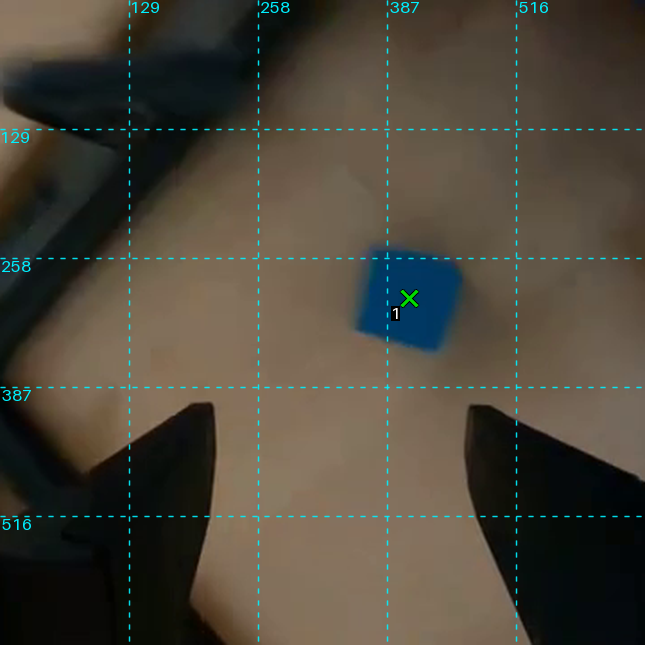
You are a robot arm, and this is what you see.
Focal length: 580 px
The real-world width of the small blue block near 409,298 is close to 3 cm.
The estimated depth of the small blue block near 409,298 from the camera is 20 cm.
